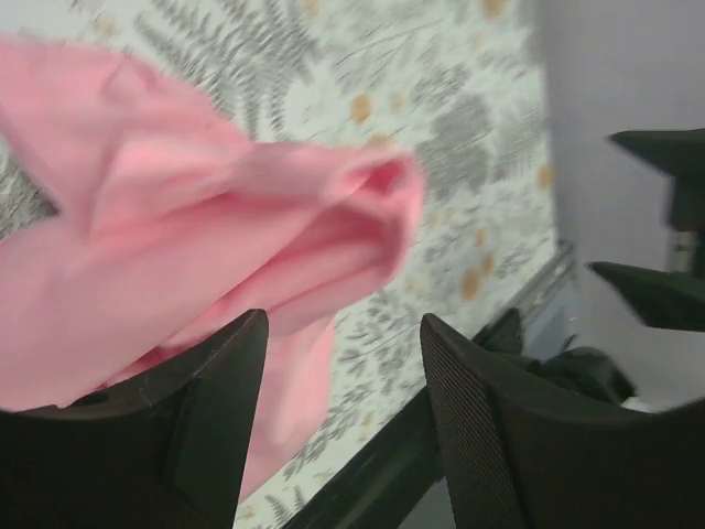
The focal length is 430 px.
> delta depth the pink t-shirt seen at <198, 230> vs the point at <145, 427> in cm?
13.2
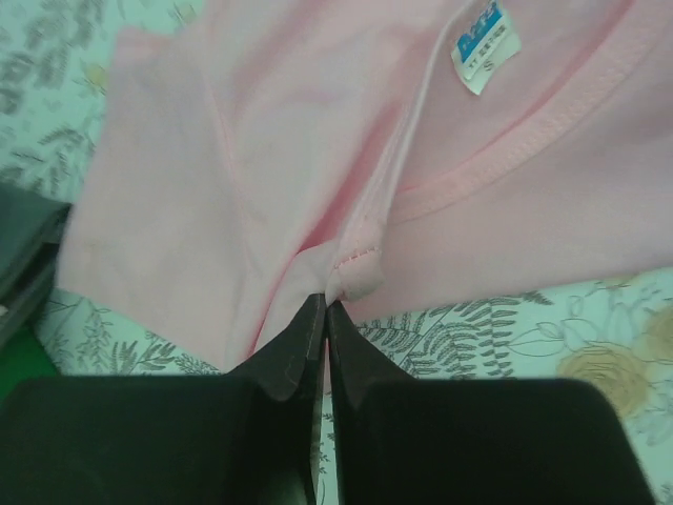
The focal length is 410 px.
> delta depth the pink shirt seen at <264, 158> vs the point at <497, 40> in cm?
3.0
